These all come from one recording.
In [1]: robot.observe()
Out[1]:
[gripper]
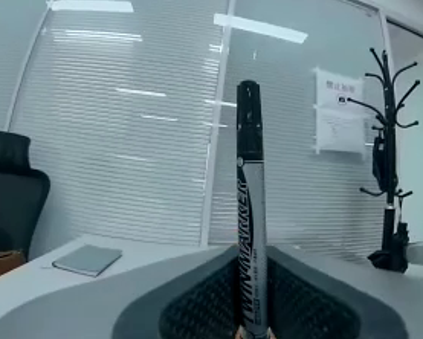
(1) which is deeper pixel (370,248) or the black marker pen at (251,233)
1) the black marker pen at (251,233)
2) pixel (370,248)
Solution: 2) pixel (370,248)
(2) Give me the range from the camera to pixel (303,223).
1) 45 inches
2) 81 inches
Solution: 1) 45 inches
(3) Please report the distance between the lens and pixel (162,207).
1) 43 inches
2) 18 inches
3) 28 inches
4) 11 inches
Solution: 1) 43 inches
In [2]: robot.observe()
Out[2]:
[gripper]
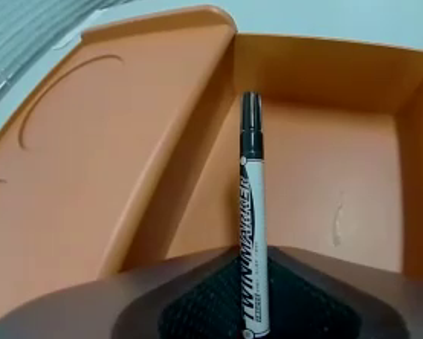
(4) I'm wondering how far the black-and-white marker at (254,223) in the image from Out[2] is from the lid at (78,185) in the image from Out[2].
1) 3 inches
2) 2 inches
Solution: 1) 3 inches
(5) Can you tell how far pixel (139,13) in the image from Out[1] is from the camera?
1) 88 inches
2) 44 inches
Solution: 2) 44 inches
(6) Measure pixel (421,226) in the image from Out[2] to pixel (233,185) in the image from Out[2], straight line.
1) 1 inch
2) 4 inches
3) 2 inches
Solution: 2) 4 inches
